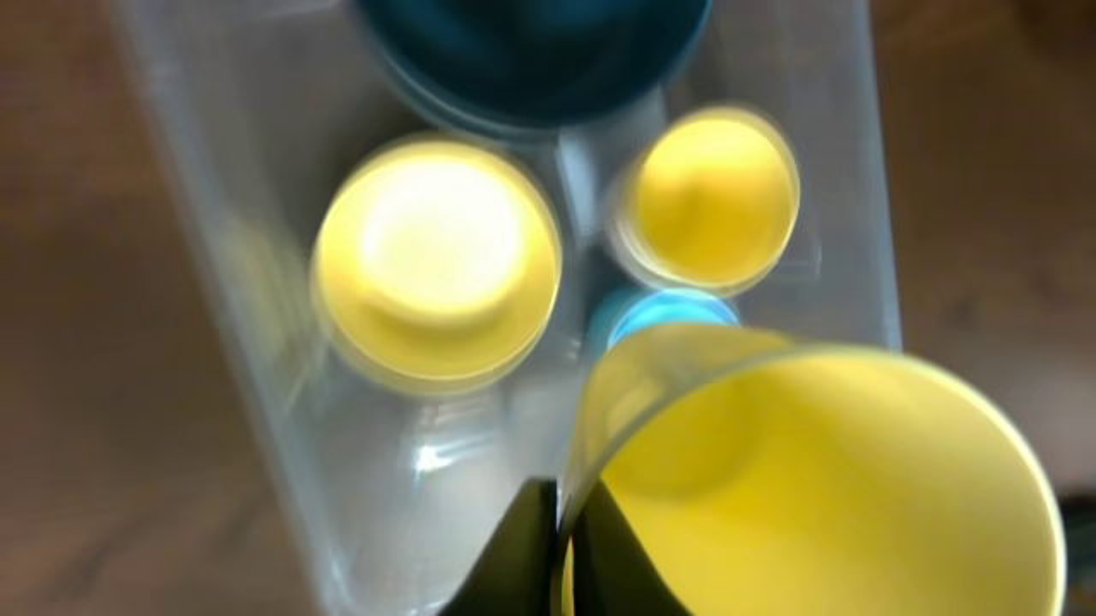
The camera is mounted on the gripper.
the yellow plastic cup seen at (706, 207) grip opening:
9 centimetres
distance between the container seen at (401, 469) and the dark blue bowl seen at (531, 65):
26 centimetres
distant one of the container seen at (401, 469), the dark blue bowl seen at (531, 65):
the container
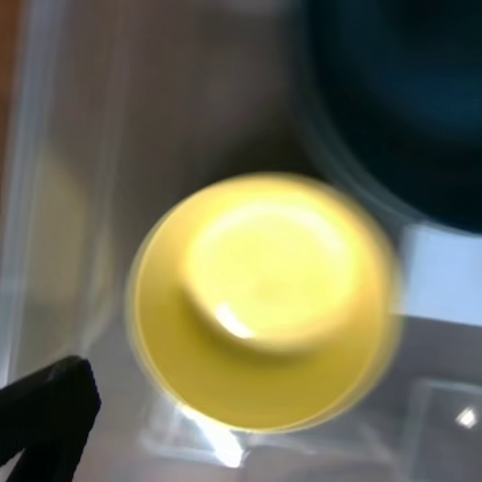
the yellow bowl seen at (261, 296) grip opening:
12 centimetres
